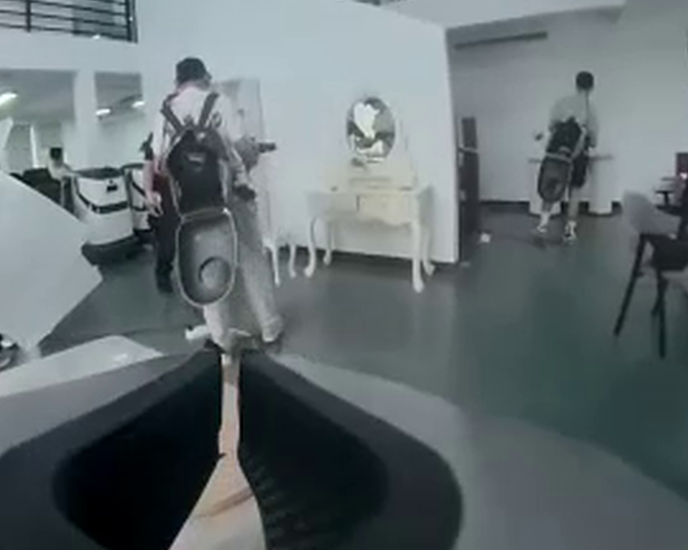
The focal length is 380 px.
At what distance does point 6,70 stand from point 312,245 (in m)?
3.843

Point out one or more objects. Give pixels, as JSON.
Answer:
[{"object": "held tissue", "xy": [24, 255]}]

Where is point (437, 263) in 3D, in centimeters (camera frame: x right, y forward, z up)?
(84.0, 363.4, 8.8)

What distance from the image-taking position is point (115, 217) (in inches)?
148.89

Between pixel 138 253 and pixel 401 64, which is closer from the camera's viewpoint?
pixel 401 64

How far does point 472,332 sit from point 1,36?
5.191 metres

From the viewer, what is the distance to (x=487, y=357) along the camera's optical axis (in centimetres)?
229.8

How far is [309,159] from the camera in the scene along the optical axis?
357.5 cm

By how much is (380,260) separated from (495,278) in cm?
106.8

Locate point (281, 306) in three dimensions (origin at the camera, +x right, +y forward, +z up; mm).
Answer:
(-460, 2959, -249)

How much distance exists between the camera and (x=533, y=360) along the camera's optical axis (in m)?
2.240

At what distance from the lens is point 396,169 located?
3265 millimetres

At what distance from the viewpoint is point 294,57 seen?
3248 mm

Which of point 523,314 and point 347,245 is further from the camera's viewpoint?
point 347,245

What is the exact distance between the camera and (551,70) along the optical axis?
4410mm

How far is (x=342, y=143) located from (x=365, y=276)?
120.5cm

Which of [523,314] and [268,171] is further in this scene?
[268,171]

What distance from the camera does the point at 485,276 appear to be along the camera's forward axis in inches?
133.18
